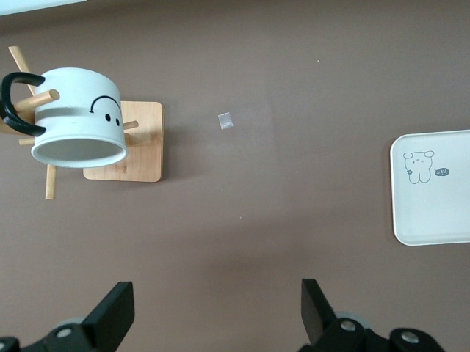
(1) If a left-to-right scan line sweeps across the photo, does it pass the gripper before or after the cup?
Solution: After.
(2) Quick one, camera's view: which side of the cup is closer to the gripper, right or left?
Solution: Right.
